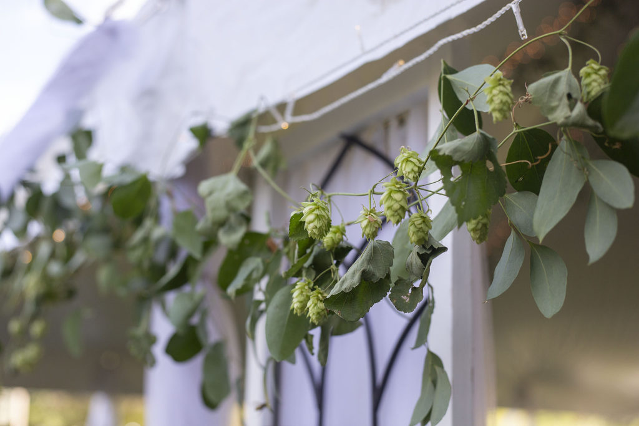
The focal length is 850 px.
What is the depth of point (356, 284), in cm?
64.0
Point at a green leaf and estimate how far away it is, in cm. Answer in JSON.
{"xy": [558, 189], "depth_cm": 61.9}
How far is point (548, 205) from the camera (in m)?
0.62
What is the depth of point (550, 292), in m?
0.65
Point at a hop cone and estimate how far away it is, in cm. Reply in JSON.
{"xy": [499, 96], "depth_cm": 60.5}
